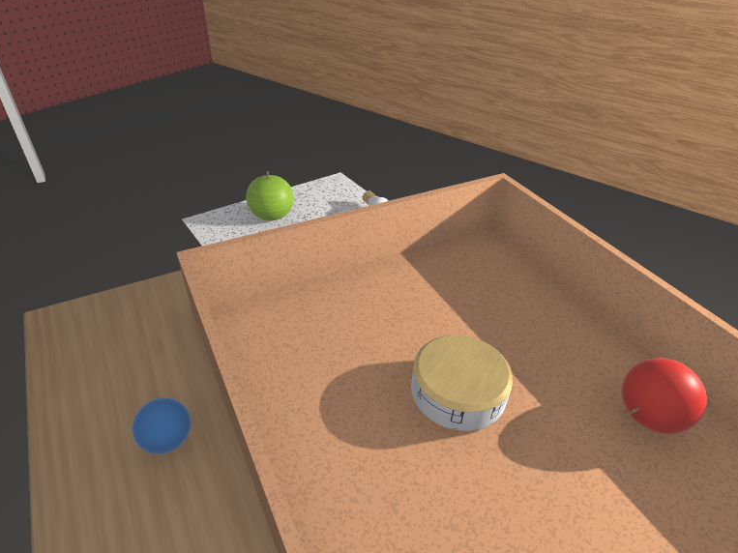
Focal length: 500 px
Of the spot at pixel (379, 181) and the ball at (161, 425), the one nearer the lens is the ball at (161, 425).
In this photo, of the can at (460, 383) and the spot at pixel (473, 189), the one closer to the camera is the can at (460, 383).
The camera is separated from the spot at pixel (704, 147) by 2.283m.
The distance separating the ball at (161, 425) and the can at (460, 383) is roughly 0.237m.
